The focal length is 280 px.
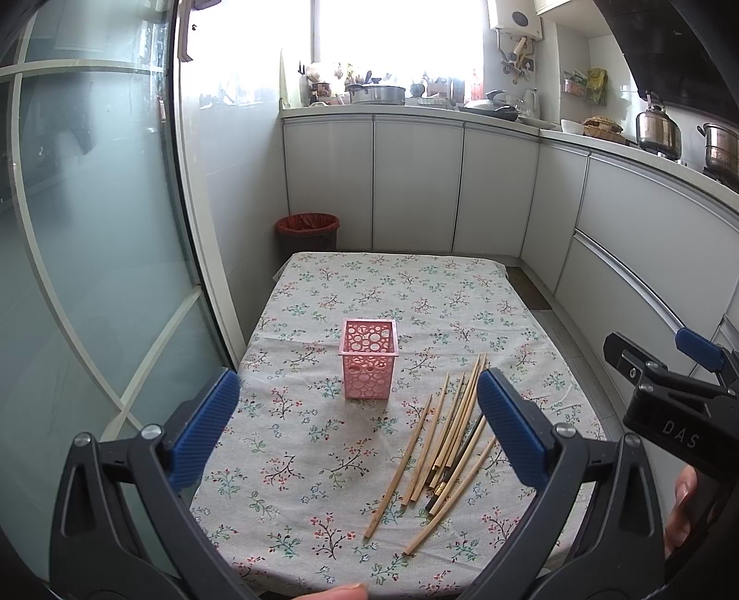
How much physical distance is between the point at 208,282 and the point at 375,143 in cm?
95.7

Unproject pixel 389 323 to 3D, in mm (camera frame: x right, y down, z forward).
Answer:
(47, 48, 410)

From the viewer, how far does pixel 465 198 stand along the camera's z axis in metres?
1.200

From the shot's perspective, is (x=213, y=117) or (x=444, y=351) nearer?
(x=444, y=351)

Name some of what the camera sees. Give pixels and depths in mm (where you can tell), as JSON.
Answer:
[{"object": "bin", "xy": [306, 229]}, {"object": "pink perforated holder", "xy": [370, 358], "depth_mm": 361}, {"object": "pale tablecloth", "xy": [382, 286], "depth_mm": 665}]

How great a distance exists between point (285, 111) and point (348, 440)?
3.995 ft

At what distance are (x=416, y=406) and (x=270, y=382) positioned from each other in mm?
229

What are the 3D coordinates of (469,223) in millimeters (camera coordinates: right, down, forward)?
(540, -323, 1264)

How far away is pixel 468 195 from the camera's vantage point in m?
1.192

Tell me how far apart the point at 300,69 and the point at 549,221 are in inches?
57.63

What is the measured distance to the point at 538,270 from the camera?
3.814 feet

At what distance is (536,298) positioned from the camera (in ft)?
3.804

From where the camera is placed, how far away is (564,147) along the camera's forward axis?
2.725 feet

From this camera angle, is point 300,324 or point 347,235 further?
point 347,235

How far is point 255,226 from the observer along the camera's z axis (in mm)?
919

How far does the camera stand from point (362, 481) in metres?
0.290

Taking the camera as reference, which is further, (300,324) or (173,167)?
(300,324)

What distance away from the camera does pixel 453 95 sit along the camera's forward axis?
1363 millimetres
